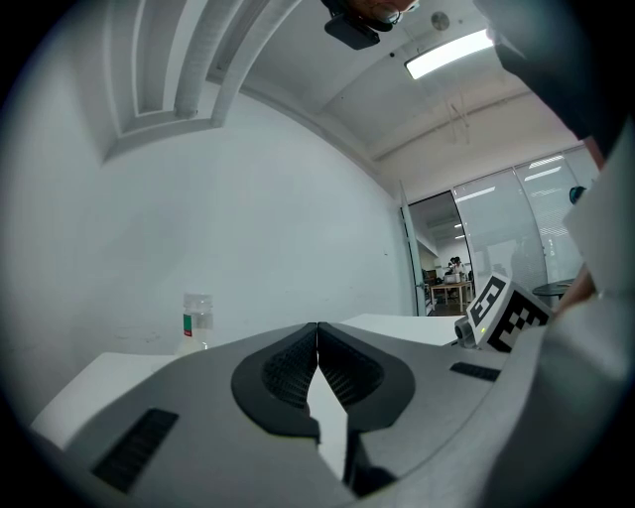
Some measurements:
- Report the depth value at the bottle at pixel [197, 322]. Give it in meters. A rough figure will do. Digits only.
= 0.15
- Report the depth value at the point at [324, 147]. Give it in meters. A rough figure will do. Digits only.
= 1.33
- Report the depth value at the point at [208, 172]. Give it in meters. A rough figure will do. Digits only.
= 0.58
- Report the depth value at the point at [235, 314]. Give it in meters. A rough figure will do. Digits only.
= 0.57
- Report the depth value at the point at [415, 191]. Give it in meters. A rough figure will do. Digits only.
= 2.30
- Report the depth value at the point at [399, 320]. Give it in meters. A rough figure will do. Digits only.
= 0.68
